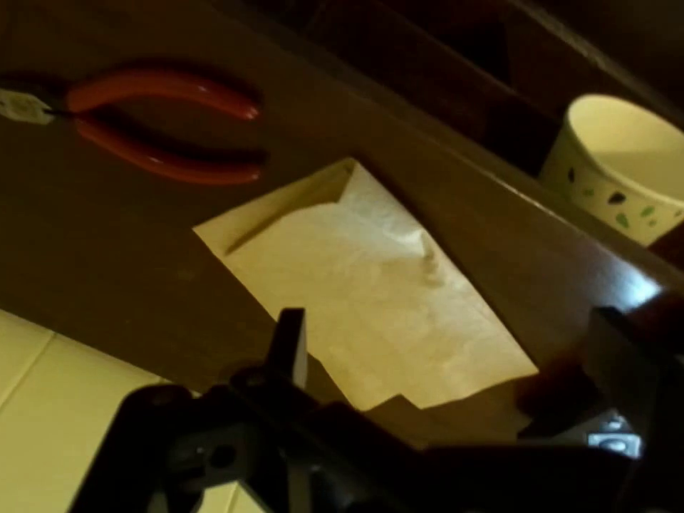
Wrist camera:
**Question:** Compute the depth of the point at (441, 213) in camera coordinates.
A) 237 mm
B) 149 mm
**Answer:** A) 237 mm

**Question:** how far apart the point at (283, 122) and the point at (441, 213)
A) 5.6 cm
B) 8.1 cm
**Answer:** B) 8.1 cm

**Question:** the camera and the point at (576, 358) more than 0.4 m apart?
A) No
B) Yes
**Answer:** A) No

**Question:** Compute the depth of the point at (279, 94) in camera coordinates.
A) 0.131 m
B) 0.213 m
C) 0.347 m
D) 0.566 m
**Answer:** B) 0.213 m

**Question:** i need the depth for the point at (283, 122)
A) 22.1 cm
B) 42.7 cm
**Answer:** A) 22.1 cm

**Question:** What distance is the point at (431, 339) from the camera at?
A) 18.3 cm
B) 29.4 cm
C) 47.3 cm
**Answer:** B) 29.4 cm

